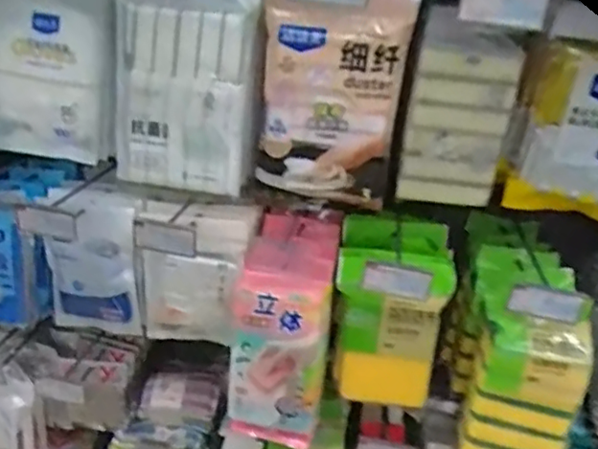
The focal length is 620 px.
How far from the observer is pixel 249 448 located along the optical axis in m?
0.98

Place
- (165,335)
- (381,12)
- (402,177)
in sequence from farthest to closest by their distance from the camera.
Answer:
(165,335) → (402,177) → (381,12)

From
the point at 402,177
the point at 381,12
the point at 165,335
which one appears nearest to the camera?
the point at 381,12

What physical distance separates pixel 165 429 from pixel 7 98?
1.908 feet

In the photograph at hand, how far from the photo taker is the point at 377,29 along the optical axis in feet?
2.36

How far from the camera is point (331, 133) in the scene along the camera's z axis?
766 mm

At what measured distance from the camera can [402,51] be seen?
737 millimetres

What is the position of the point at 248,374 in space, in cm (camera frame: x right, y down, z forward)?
(-6.5, 19.3, 78.3)

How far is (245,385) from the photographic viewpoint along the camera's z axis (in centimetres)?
78.6

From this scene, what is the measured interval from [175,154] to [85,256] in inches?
8.04

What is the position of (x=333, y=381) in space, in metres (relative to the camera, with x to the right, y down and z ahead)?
(0.048, 0.218, 0.851)

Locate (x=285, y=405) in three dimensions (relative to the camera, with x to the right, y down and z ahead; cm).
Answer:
(-1.8, 23.0, 77.6)

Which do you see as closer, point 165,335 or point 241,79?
point 241,79

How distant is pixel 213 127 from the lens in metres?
0.77

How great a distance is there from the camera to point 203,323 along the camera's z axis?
0.92 metres

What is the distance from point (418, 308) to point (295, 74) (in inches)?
12.41

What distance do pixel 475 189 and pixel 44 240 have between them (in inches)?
23.04

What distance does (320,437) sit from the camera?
2.777 ft

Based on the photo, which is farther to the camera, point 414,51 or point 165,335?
point 165,335

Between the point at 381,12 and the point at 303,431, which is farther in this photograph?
the point at 303,431

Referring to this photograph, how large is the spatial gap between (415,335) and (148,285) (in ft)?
1.27

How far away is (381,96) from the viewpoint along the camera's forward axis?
2.468 feet

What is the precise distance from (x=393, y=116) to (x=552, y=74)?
0.590ft
